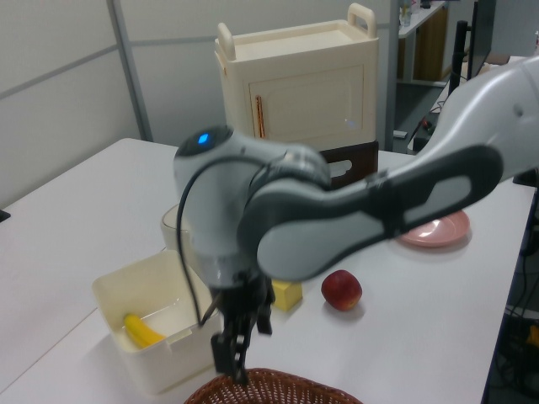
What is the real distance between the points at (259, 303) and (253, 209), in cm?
20.3
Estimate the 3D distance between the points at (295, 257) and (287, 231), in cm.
2.7
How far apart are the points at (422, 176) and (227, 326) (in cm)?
33.3
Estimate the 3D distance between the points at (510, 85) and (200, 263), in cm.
38.6
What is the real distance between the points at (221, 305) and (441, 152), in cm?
33.2
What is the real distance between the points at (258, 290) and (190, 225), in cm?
13.0
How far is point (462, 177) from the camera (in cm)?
47.5
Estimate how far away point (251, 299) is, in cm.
64.8
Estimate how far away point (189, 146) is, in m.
0.566
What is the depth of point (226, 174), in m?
0.552
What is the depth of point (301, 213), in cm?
48.1
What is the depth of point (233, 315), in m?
0.656
